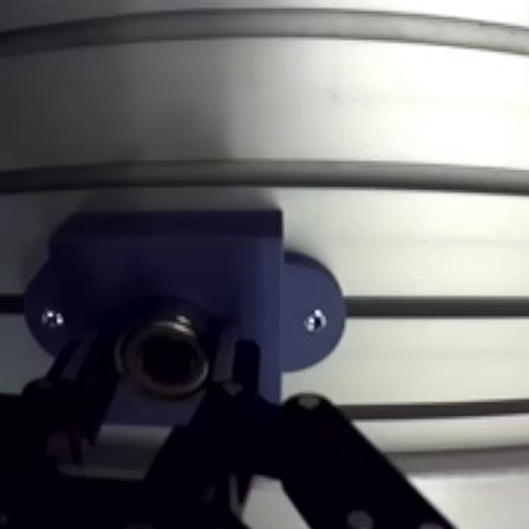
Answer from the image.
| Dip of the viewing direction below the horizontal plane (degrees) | 65 |
